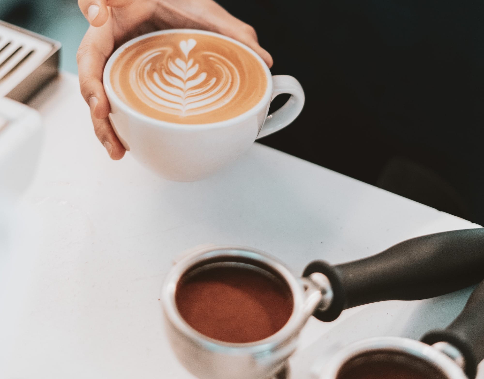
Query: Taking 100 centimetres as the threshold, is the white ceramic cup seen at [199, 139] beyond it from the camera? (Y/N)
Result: N
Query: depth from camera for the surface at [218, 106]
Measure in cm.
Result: The depth is 44.5 centimetres.
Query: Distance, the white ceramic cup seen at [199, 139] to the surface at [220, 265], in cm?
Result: Estimated: 8.6 centimetres.
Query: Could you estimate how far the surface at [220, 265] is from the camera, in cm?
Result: Somewhere near 36.8 centimetres.
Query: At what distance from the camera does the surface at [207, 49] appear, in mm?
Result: 484 millimetres from the camera.
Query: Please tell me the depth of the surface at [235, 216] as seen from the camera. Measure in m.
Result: Its depth is about 0.478 metres.
